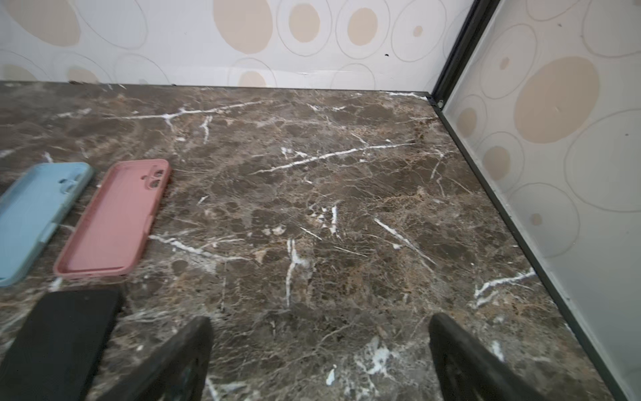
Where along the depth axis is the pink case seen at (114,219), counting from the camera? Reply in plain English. I'd say 10.5 inches.
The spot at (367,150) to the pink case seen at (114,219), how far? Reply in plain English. That's roughly 13.9 inches.
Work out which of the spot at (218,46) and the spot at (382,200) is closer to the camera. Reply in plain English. The spot at (382,200) is closer to the camera.
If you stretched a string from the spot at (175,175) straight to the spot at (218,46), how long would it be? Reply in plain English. It's about 11.0 inches.
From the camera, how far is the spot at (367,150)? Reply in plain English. Its depth is about 14.6 inches.
